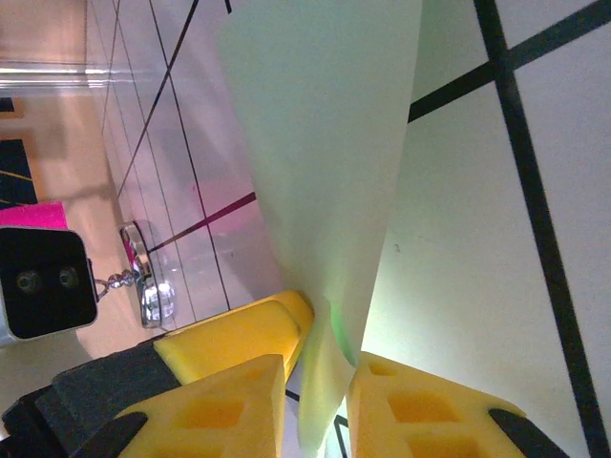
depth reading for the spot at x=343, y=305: 13.1 cm
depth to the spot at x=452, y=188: 8.7 cm
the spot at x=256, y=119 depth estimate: 15.5 cm
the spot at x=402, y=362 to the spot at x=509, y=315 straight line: 4.2 cm
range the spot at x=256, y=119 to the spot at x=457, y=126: 9.4 cm
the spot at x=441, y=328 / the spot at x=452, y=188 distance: 3.7 cm
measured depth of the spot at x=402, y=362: 11.4 cm
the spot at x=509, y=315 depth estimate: 8.2 cm
